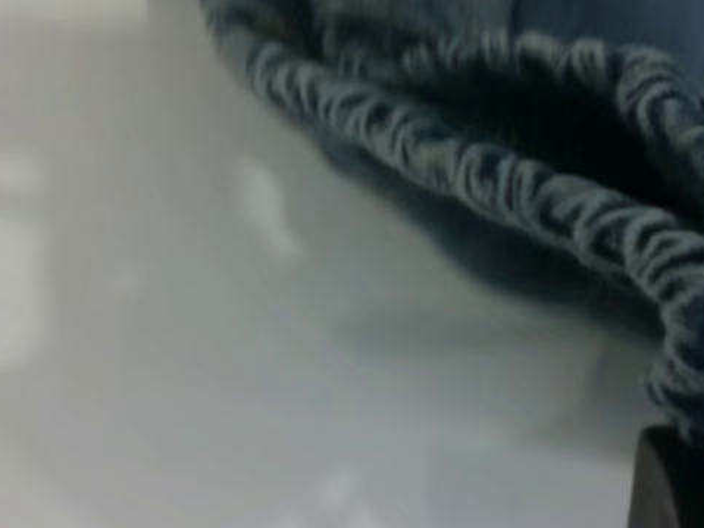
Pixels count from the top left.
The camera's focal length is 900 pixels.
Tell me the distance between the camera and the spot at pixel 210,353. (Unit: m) 0.209 m
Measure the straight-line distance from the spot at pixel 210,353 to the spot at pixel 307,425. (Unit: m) 0.030 m
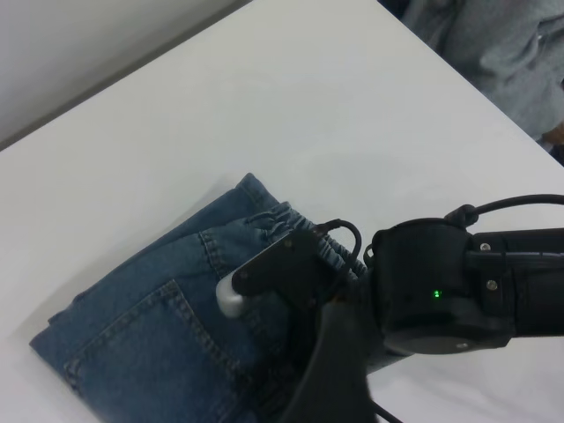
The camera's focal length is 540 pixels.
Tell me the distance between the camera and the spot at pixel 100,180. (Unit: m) 0.433 m
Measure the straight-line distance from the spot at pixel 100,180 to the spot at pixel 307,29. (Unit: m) 0.255 m
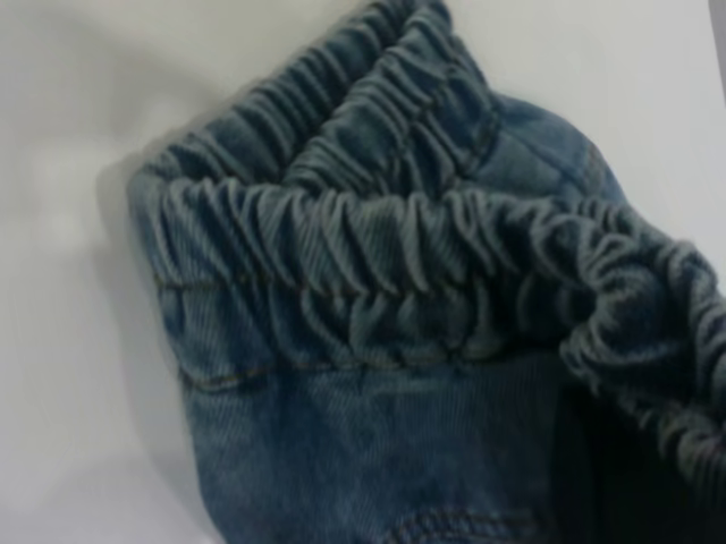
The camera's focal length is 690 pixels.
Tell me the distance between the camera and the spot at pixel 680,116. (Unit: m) 0.357 m
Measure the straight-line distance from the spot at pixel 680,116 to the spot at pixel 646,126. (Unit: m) 0.048 m
